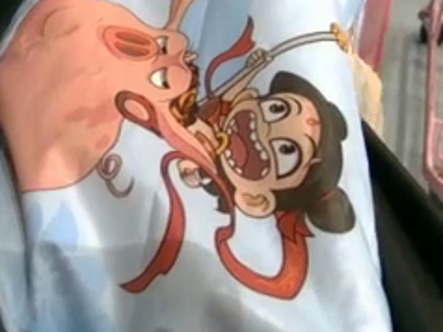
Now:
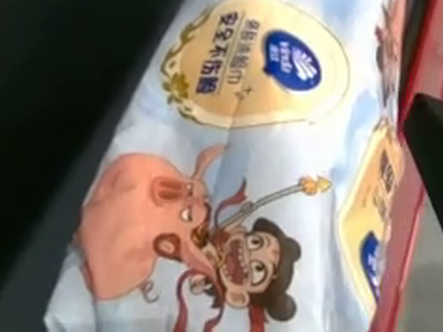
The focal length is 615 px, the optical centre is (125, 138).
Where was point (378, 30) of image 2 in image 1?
moved
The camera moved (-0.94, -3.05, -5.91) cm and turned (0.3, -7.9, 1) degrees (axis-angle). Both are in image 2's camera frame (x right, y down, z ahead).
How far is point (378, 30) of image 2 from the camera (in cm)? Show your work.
Match in image 1: it moved, so can't triangulate
Depth by eye ≈ 20.4 cm
